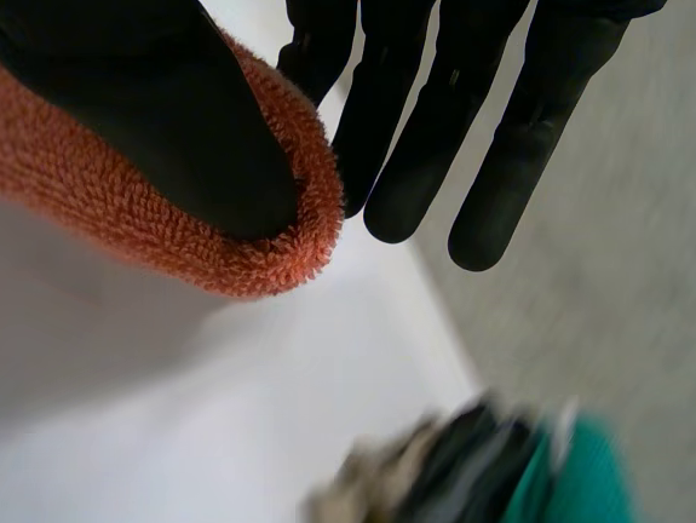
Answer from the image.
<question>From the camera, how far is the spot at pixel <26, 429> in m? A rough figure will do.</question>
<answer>0.15</answer>
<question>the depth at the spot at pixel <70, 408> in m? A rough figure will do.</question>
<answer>0.17</answer>
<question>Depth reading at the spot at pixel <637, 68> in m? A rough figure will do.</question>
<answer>0.53</answer>
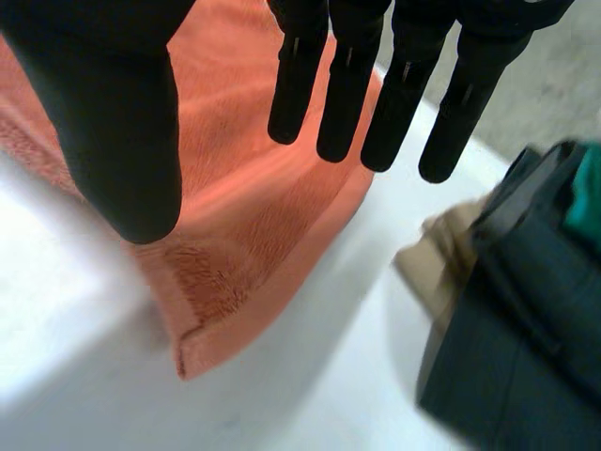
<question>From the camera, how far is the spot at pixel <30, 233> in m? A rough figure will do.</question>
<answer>0.14</answer>
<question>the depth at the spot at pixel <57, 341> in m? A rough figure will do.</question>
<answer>0.12</answer>
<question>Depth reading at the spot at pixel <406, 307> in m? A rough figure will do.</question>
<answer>0.21</answer>
